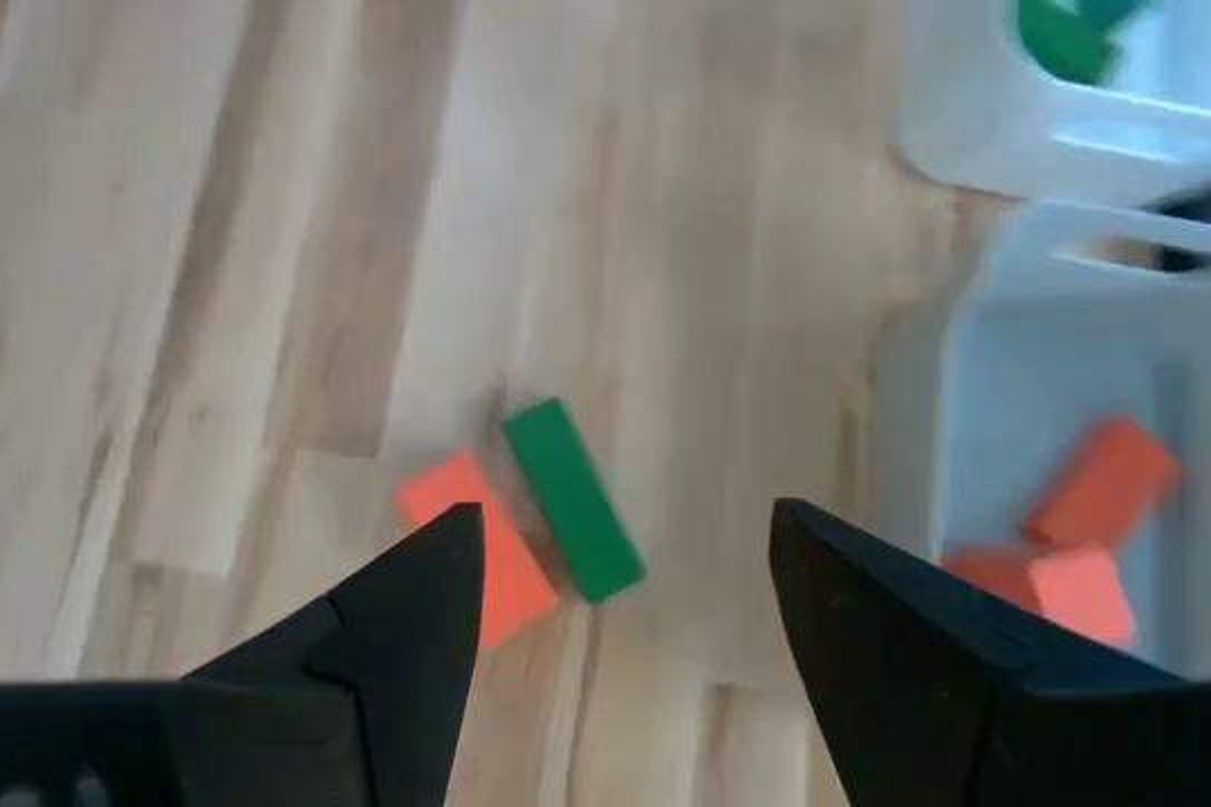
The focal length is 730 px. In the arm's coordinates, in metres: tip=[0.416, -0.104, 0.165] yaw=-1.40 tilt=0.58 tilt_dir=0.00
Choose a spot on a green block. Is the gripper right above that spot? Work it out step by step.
Green block: pixel (541, 433)
Where the gripper would land: (542, 548)
Gap right in the image ≈ -0.002 m
Gap up in the image ≈ 0.041 m
Image right, in the arm's axes = (cos(yaw), sin(yaw)) = (cos(-1.40), sin(-1.40)) = (0.170, -0.985)
Image up, in the arm's axes = (-sin(yaw), cos(yaw)) = (0.985, 0.170)
Move = gap right * image right + gap up * image up = -0.002 * (0.170, -0.985) + 0.041 * (0.985, 0.170) = (0.040, 0.009) m
Target = tip + move = (0.416, -0.104) + (0.040, 0.009) = (0.456, -0.095) m
Distance to move = sqrt(0.040^2 + 0.009^2) = 0.041 m
Lined up (within 0.02 m)? 0.041 >= 0.02, so no
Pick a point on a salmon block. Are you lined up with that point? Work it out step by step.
Salmon block: pixel (1115, 483)
Where the gripper would land: (542, 548)
Gap right in the image ≈ 0.227 m
Gap up in the image ≈ 0.025 m
Image right, in the arm's axes = (cos(yaw), sin(yaw)) = (cos(-1.40), sin(-1.40)) = (0.170, -0.985)
Image up, in the arm's axes = (-sin(yaw), cos(yaw)) = (0.985, 0.170)
Move = gap right * image right + gap up * image up = 0.227 * (0.170, -0.985) + 0.025 * (0.985, 0.170) = (0.063, -0.219) m
Target = tip + move = (0.416, -0.104) + (0.063, -0.219) = (0.479, -0.323) m
Distance to move = sqrt(0.063^2 + (-0.219)^2) = 0.228 m
Lined up (within 0.02 m)? 0.228 >= 0.02, so no
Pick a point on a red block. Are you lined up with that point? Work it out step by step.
Red block: pixel (1059, 583)
Where the gripper would land: (542, 548)
Gap right in the image ≈ 0.158 m
Gap up in the image ≈ -0.012 m
Image right, in the arm's axes = (cos(yaw), sin(yaw)) = (cos(-1.40), sin(-1.40)) = (0.170, -0.985)
Image up, in the arm's axes = (-sin(yaw), cos(yaw)) = (0.985, 0.170)
Move = gap right * image right + gap up * image up = 0.158 * (0.170, -0.985) + (-0.012) * (0.985, 0.170) = (0.015, -0.158) m
Target = tip + move = (0.416, -0.104) + (0.015, -0.158) = (0.431, -0.262) m
Distance to move = sqrt(0.015^2 + (-0.158)^2) = 0.159 m
Lined up (within 0.02 m)? 0.159 >= 0.02, so no
